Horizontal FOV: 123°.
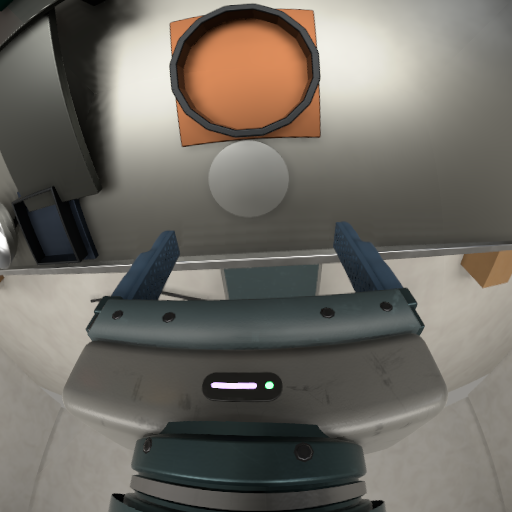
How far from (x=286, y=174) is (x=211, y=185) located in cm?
8.5

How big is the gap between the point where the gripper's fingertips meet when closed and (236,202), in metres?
0.121

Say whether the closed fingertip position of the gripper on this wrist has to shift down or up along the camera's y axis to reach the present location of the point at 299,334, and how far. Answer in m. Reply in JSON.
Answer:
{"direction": "down", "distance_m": 0.035}

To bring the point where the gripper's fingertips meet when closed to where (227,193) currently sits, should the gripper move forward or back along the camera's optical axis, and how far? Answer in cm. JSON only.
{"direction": "forward", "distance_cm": 10.2}

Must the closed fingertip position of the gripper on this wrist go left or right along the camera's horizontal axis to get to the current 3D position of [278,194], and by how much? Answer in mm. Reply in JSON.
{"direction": "right", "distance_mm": 26}

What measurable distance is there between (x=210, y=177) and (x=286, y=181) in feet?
0.279

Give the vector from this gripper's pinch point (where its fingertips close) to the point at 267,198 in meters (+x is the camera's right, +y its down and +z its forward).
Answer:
(0.014, -0.053, 0.105)

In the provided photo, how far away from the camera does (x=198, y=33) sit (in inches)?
6.07

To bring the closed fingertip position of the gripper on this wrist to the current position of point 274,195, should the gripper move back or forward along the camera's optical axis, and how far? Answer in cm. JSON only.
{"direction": "forward", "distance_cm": 10.3}

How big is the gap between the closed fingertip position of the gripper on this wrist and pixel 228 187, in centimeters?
12.1

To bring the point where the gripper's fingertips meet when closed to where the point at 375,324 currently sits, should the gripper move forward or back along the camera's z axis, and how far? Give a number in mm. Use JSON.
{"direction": "back", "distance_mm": 100}

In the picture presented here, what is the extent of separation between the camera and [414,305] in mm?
84

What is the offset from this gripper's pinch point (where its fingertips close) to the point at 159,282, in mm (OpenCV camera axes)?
(-55, 28, -33)

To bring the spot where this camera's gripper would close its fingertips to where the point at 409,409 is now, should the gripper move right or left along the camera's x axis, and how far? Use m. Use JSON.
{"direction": "right", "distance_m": 0.037}

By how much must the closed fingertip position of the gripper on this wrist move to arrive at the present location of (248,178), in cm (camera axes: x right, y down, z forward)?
(-0.8, -7.3, 9.2)

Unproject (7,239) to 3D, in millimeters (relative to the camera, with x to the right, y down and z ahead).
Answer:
(-420, -28, 246)

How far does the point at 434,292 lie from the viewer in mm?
1407

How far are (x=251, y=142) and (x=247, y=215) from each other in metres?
0.086

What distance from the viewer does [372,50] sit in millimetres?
173

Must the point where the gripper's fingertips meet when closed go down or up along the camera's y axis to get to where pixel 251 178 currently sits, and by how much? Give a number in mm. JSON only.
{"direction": "up", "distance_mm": 73}
